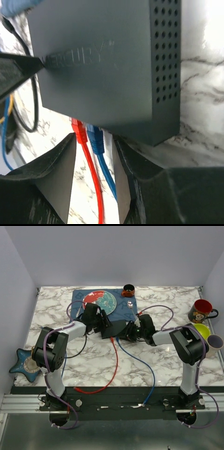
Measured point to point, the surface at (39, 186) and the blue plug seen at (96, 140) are 94 millimetres apart.
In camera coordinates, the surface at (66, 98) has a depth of 155 millimetres.
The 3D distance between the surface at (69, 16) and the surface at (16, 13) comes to 186 millimetres.
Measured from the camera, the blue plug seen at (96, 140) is 154 millimetres away.
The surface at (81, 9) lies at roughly 112 millimetres from the camera.
